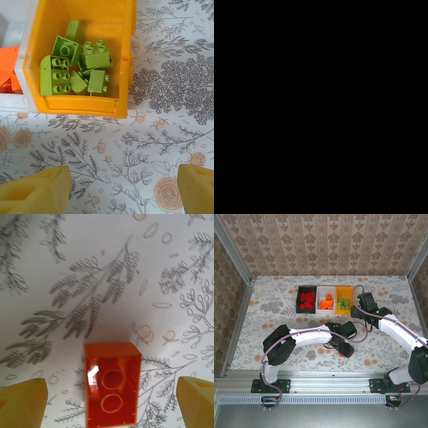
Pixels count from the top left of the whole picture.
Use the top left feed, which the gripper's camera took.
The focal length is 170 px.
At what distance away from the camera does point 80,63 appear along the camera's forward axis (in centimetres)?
25.2

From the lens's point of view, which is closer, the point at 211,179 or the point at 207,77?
the point at 211,179

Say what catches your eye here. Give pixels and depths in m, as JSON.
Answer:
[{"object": "yellow bin", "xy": [80, 107], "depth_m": 0.226}]

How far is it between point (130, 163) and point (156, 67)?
0.146 meters

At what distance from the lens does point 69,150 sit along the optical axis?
0.827 ft

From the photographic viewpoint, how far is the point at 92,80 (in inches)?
9.25

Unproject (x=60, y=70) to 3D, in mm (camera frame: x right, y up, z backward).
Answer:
(-58, 45, -221)

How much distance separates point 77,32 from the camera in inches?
10.46

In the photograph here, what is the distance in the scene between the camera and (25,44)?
0.698ft

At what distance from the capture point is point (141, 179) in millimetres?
225

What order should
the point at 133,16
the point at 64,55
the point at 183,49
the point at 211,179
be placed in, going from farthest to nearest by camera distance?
the point at 183,49 > the point at 64,55 > the point at 133,16 > the point at 211,179

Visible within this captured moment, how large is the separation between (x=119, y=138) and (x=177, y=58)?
15.1 cm

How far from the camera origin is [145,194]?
0.219 m

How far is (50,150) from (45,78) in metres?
0.106

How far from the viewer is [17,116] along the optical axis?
28.0 centimetres

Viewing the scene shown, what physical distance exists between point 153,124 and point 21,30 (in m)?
0.279

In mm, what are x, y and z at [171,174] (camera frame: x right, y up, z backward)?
(85, -88, -220)

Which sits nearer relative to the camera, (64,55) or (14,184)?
(14,184)
